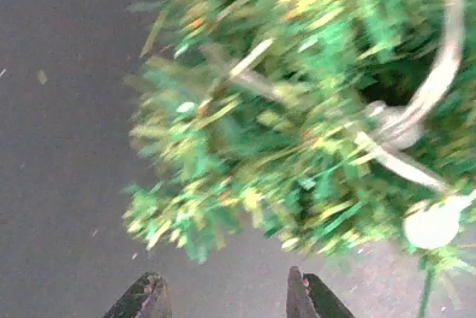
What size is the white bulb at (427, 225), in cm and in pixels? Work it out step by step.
True span ~ 1.7 cm
Edge pixels: (404, 229), (459, 220)
Span in pixels = sqrt((459 - 404)**2 + (229 - 220)**2) = 56 px
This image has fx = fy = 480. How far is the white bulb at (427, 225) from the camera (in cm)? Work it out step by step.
Distance from the camera = focal length * true span / span in pixels = 480 * 1.7 / 56 = 14.6 cm
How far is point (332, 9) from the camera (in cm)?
10.3
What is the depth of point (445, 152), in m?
0.146
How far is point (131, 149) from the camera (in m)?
0.350
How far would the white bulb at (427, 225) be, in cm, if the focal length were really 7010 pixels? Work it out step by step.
Distance from the camera = focal length * true span / span in pixels = 7010 * 1.7 / 56 = 212.8 cm
